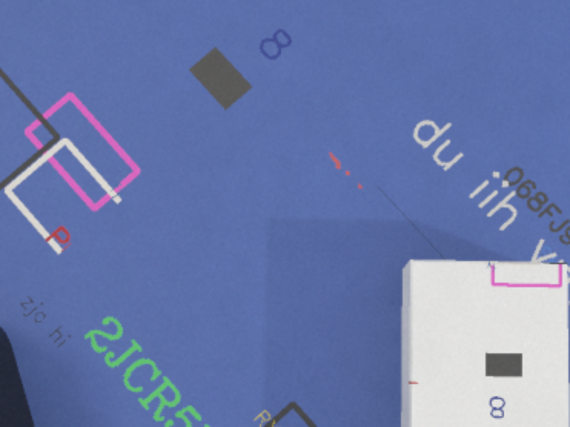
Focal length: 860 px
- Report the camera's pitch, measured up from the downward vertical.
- 12 deg
